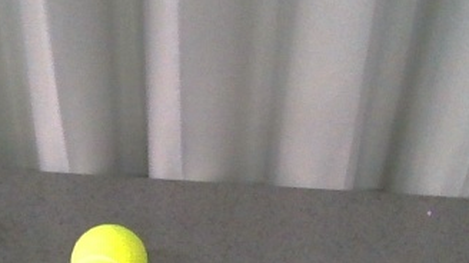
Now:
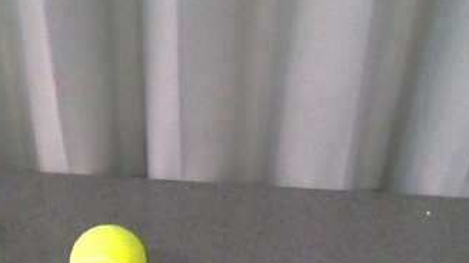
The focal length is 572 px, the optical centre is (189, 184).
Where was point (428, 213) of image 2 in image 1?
[429, 213]
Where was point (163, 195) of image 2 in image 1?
[164, 194]
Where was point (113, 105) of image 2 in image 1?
[114, 104]
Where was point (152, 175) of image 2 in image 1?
[153, 174]
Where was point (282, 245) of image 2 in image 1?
[283, 245]
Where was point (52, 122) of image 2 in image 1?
[53, 121]
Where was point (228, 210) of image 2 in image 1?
[228, 210]
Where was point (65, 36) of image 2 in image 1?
[66, 36]
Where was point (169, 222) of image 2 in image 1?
[170, 222]
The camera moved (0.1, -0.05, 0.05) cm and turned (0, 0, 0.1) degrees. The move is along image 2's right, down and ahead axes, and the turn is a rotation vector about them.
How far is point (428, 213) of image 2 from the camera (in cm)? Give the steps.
Match in image 1: (429, 213)
Lens distortion: small
Corrected for the turn = (429, 213) rotated by (0, 0, -0.1) degrees = (429, 213)
Parallax in x = 429 − 428 = 1 px, too small to triangulate
Depth by eye ≈ 65.5 cm
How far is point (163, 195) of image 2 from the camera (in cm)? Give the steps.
Match in image 1: (164, 194)
Lens distortion: small
Corrected for the turn = (164, 194) rotated by (0, 0, -0.1) degrees = (164, 194)
Parallax in x = 164 − 163 = 1 px, too small to triangulate
Depth by eye ≈ 67.8 cm
